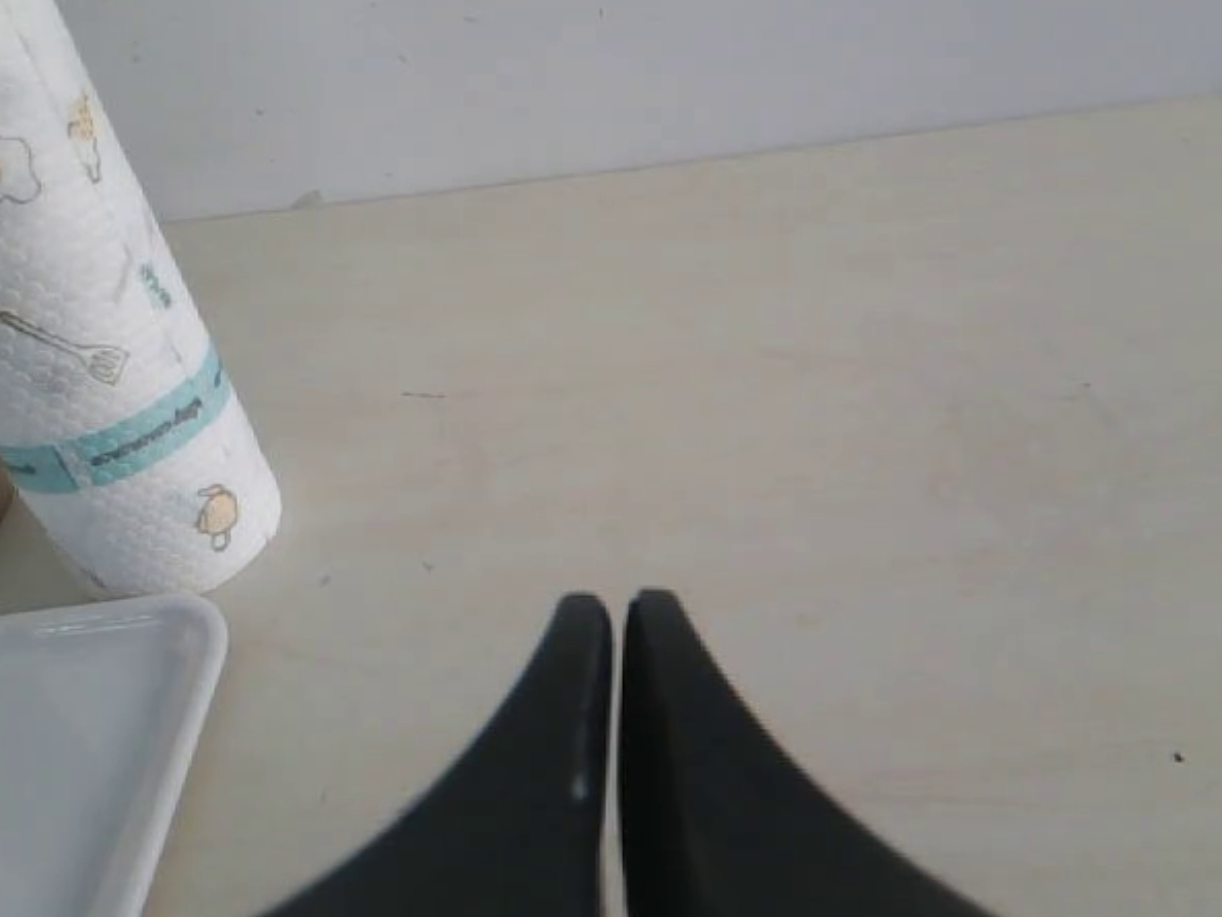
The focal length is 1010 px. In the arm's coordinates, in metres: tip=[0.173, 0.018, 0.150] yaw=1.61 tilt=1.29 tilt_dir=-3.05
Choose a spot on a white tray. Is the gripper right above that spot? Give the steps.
White tray: at (89, 695)
Spot straight below the gripper: below the image
Offset right in the image ≈ -0.216 m
Offset up in the image ≈ 0.150 m
Image right, in the arm's axes = (cos(yaw), sin(yaw)) = (cos(1.61), sin(1.61)) = (-0.039, 0.999)
Image up, in the arm's axes = (-sin(yaw), cos(yaw)) = (-0.999, -0.039)
Move = offset right × image right + offset up × image up = -0.216 × (-0.039, 0.999) + 0.150 × (-0.999, -0.039) = (-0.141, -0.222) m
Target = tip + move = (0.173, 0.018) + (-0.141, -0.222) = (0.032, -0.204) m
Distance to move = √((-0.141)² + (-0.222)²) = 0.263 m
Lined up (within 0.02 m)? 0.263 ≥ 0.02, so no
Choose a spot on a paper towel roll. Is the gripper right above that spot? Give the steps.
Paper towel roll: at (104, 400)
Spot straight below the gripper: below the image
Offset right in the image ≈ -0.187 m
Offset up in the image ≈ 0.194 m
Image right, in the arm's axes = (cos(yaw), sin(yaw)) = (cos(1.61), sin(1.61)) = (-0.039, 0.999)
Image up, in the arm's axes = (-sin(yaw), cos(yaw)) = (-0.999, -0.039)
Move = offset right × image right + offset up × image up = -0.187 × (-0.039, 0.999) + 0.194 × (-0.999, -0.039) = (-0.187, -0.194) m
Target = tip + move = (0.173, 0.018) + (-0.187, -0.194) = (-0.014, -0.176) m
Distance to move = √((-0.187)² + (-0.194)²) = 0.269 m
Lined up (within 0.02 m)? 0.269 ≥ 0.02, so no
